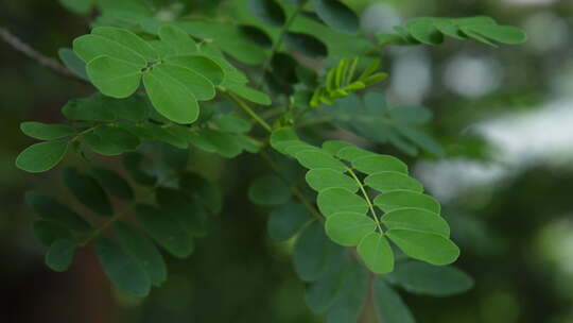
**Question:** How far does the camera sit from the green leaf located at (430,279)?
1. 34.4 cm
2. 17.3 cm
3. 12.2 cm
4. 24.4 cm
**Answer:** 1

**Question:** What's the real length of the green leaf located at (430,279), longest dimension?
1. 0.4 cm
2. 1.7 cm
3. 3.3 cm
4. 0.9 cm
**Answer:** 3

